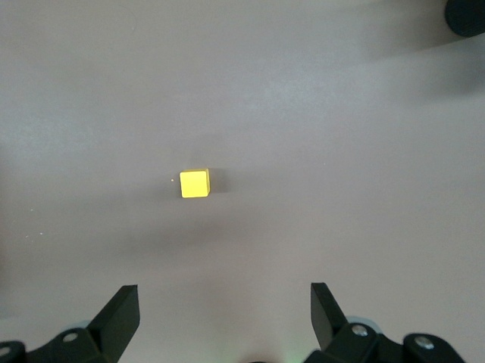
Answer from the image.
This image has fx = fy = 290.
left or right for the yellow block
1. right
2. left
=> 2
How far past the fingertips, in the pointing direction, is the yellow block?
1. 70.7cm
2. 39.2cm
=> 2
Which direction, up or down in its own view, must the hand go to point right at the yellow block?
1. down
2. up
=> 2
